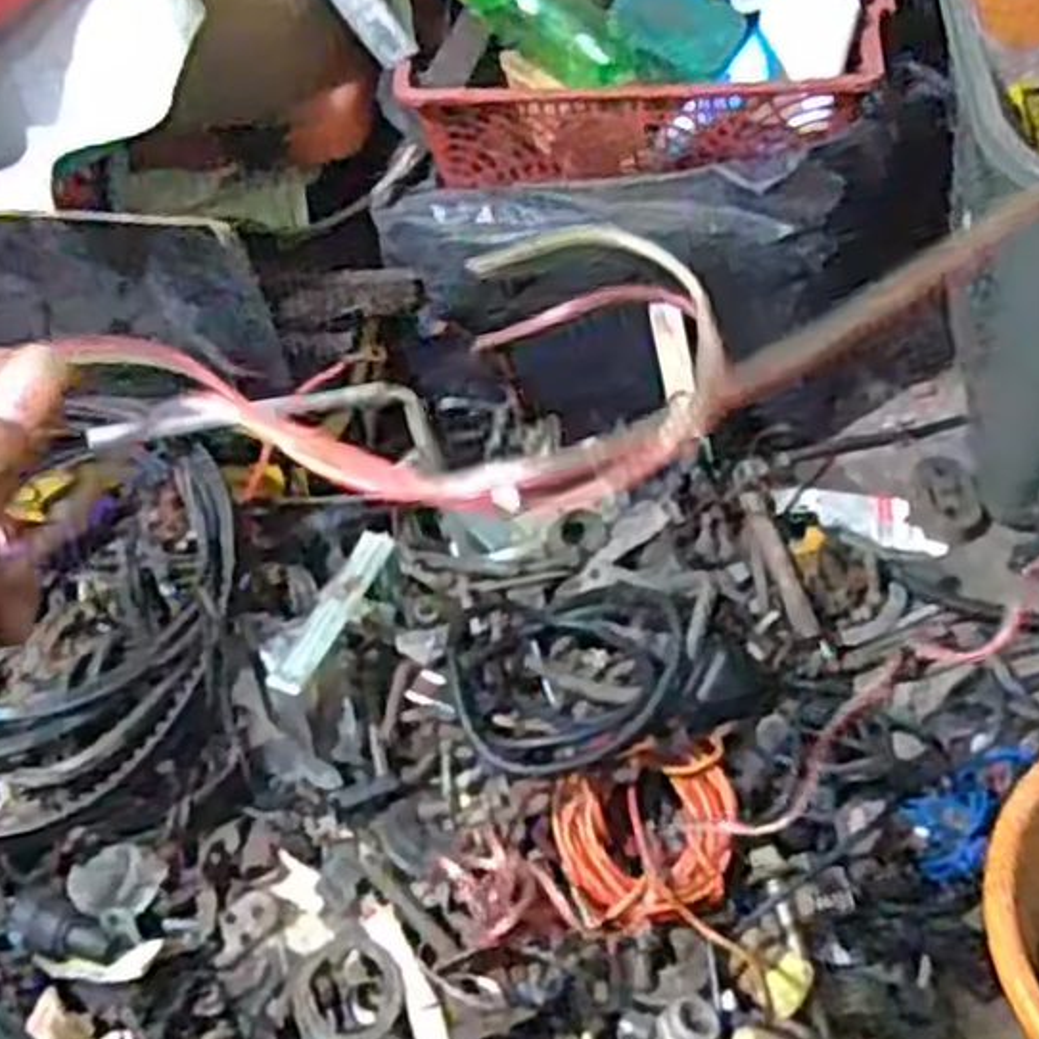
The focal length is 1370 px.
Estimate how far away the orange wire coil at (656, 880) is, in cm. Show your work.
Endpoints: (559, 868), (739, 814)
Physical size ≈ 11.1 cm
Size in the image = sqrt((739 - 559)^2 + (868 - 814)^2) = 188 px
Depth = focal length * physical size / size in the image = 1370 * 11.1 / 188 = 80.9 cm
